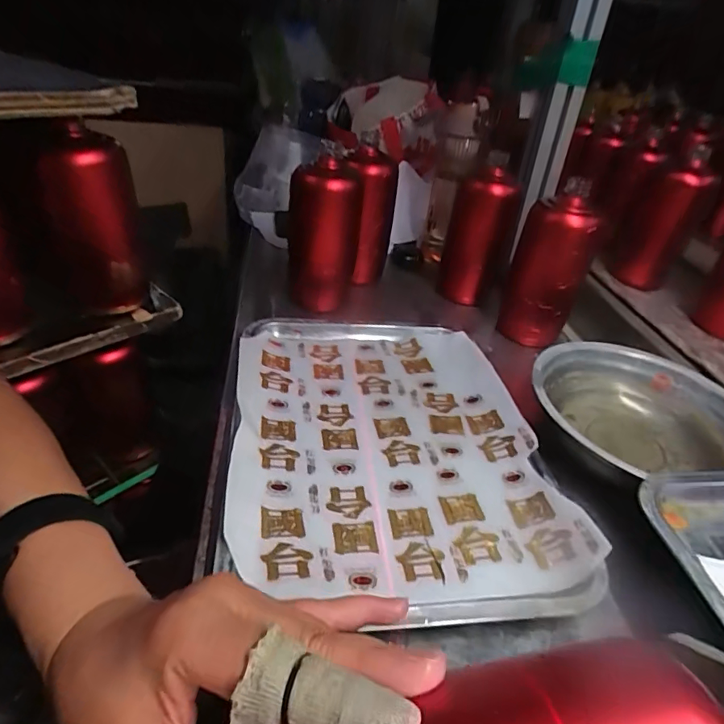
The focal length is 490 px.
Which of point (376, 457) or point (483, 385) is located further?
point (483, 385)

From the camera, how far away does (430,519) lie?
1.223 feet

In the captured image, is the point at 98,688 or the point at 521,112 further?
the point at 521,112

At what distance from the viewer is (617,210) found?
84.1cm

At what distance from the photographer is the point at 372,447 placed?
1.412 ft

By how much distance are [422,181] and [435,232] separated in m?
0.10

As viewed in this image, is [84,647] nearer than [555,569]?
Yes

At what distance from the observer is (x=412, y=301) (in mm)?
719

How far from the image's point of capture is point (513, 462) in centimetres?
42.4

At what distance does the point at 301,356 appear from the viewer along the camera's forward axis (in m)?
0.53

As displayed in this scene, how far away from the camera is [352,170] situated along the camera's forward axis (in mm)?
585

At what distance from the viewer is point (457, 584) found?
1.080ft

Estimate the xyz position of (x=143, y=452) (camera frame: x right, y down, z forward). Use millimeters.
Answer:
(-292, 121, 656)

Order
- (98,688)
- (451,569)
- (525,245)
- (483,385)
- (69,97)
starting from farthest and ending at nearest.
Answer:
(525,245)
(483,385)
(69,97)
(451,569)
(98,688)

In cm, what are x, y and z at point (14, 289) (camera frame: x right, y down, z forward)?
(-32.0, -6.6, 45.0)

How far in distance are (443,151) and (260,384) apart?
56.2 centimetres

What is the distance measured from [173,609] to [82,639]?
52mm

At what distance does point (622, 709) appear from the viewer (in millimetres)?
160

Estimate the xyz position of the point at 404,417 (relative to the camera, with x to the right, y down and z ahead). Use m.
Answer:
(0.041, 0.053, 0.470)

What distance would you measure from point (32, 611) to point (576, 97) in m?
0.81

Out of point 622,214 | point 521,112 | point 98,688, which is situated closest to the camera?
point 98,688

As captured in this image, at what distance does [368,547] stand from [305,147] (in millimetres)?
697

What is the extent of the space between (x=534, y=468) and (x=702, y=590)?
0.14 meters
